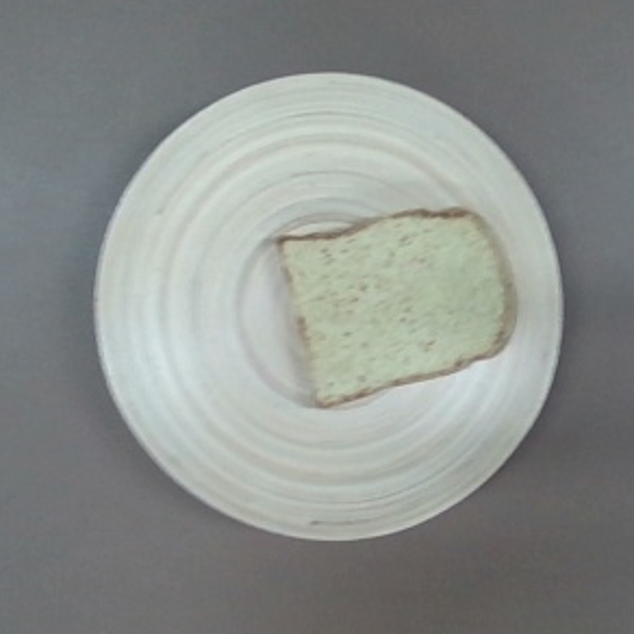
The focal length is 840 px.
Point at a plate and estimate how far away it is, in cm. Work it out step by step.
Pixel: (302, 153)
Opposite edges: (96, 307), (561, 307)
Size in pixels = 561 − 96 = 465 px
Actual size ≈ 30.9 cm
Distance = focal length × actual size ÷ size in pixels = 840 × 30.9 ÷ 465 = 55.8 cm
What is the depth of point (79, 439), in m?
0.593
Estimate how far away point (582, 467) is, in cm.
63.5
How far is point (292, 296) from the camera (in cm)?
56.6
